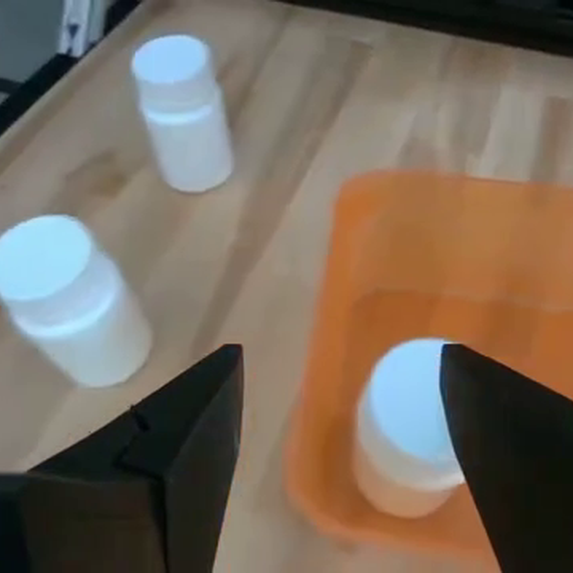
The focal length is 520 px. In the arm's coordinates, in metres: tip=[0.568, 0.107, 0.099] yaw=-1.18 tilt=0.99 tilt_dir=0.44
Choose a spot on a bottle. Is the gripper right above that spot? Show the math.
Bottle: at (411, 422)
Where the gripper would land: (352, 461)
Gap right in the image ≈ 0.016 m
Gap up in the image ≈ 0.002 m
Image right, in the arm's axes = (cos(yaw), sin(yaw)) = (cos(-1.18), sin(-1.18)) = (0.381, -0.925)
Image up, in the arm's axes = (-sin(yaw), cos(yaw)) = (0.925, 0.381)
Move = gap right × image right + gap up × image up = 0.016 × (0.381, -0.925) + 0.002 × (0.925, 0.381) = (0.008, -0.014) m
New position = tip + move = (0.568, 0.107) + (0.008, -0.014) = (0.576, 0.093) m
Length of the move = √(0.008² + (-0.014)²) = 0.016 m
Lined up (within 0.02 m)? 0.016 < 0.02, so yes
